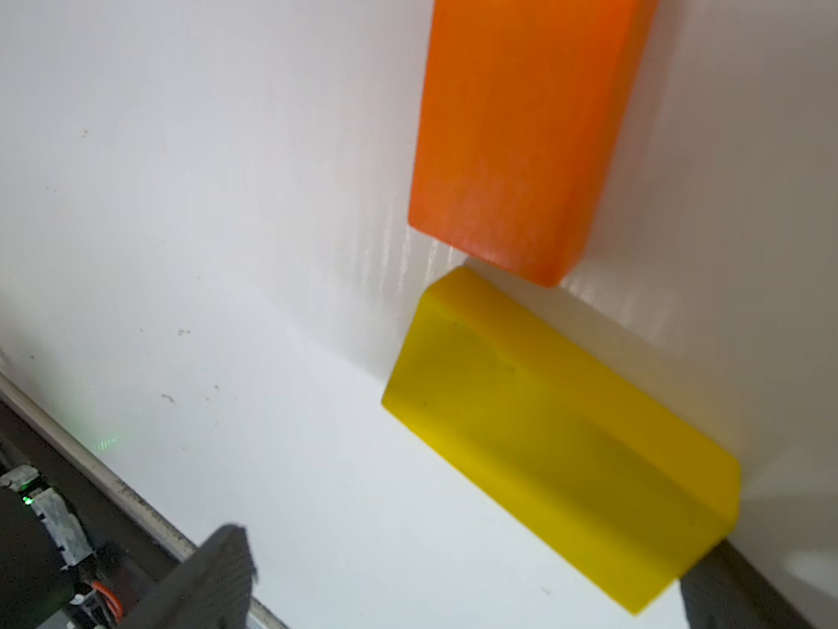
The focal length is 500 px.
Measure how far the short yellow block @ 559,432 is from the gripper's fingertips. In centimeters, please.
3.4 centimeters
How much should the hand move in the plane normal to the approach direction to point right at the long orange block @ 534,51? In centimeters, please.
1.0 centimeters right and 8.3 centimeters up
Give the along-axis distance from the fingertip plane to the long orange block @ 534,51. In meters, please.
0.012 meters
